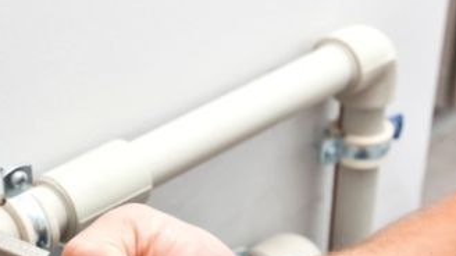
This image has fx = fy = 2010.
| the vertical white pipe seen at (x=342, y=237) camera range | 1.283 m |
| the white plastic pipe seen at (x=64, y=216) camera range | 1.055 m |
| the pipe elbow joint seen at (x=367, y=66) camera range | 1.192 m |
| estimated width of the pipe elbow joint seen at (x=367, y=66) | 0.041 m |
